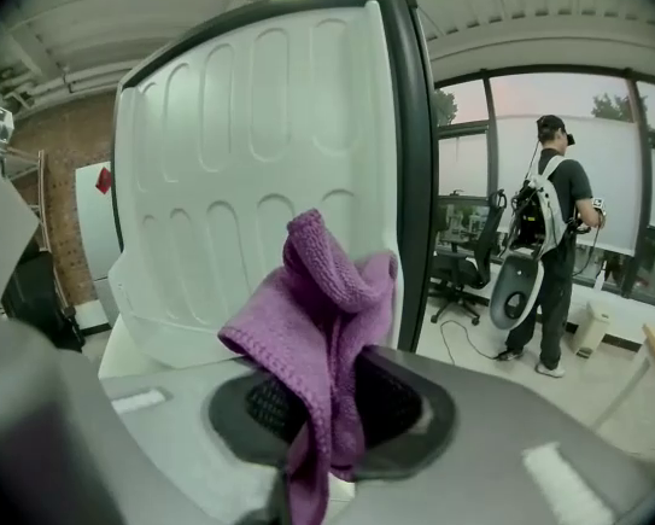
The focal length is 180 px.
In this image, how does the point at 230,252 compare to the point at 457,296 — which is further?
the point at 457,296

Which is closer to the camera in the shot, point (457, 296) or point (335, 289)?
point (335, 289)

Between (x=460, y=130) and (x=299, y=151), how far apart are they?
2092 mm

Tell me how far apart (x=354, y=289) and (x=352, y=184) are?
9.4cm

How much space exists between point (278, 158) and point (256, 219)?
0.185 ft

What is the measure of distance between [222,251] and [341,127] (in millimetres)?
161

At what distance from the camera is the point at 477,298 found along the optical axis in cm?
141.9

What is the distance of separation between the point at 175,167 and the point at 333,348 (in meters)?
0.229

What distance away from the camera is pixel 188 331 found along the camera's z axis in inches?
8.61

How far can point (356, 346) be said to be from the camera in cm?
8.9

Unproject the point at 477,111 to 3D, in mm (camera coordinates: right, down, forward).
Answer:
(1422, -1440, 1084)

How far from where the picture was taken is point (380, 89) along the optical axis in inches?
3.89

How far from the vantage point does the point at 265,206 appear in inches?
5.96

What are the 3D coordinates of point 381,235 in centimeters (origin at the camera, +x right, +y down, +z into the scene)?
(4.4, -2.2, 14.3)

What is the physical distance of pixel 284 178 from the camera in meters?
0.141

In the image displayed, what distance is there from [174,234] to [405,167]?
0.249m

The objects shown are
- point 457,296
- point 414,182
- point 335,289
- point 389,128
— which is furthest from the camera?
point 457,296

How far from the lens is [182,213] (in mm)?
164

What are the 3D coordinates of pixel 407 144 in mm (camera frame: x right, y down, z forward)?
(64, -95, 122)

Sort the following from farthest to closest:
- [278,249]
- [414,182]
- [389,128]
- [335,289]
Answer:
[278,249], [414,182], [389,128], [335,289]

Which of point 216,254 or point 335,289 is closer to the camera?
point 335,289

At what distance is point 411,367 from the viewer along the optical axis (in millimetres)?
71

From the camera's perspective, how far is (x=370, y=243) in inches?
5.84
